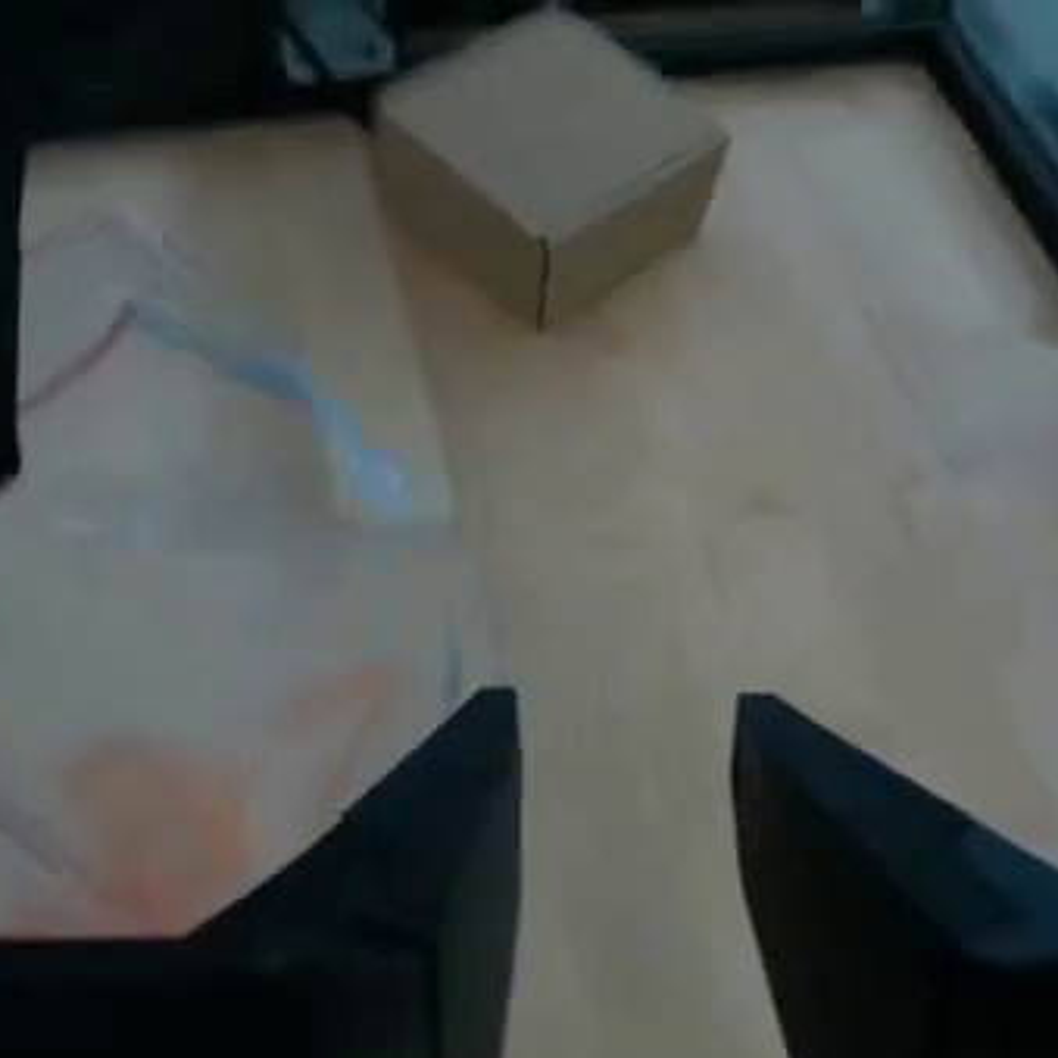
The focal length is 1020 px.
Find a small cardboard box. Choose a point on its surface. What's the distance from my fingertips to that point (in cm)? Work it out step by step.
Where the fingertips would meet: pixel (620, 739), depth: about 10.9 cm
Small cardboard box: pixel (550, 157), depth: about 40.2 cm
Forward = object depth - fingertip depth = 40.2 - 10.9 = 29.3 cm
Right of the fingertips: about 0.1 cm
Down from the fingertips: about -18.1 cm
Total distance = sqrt(forward^2 + right^2 + down^2) = sqrt(29.3^2 + 0.1^2 + (-18.1)^2) = 34.4 cm
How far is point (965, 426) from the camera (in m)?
0.418
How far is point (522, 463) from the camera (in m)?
0.392
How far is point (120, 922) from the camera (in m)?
0.300
